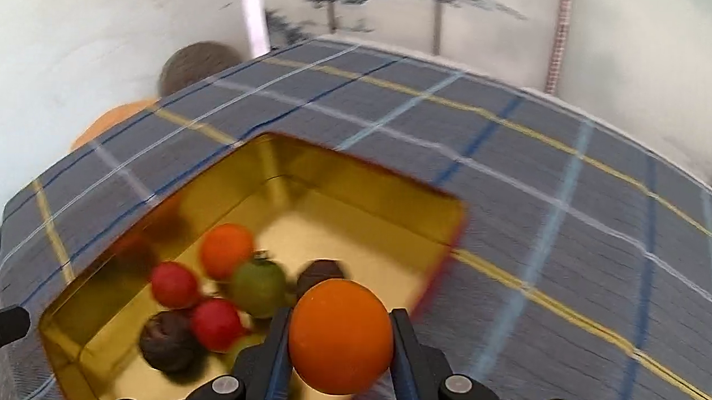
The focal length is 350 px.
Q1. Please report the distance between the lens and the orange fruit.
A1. 9.7 cm

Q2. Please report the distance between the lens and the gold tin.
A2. 16.7 cm

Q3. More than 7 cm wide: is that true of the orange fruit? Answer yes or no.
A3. No

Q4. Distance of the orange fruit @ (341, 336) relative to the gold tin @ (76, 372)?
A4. 19.9 cm

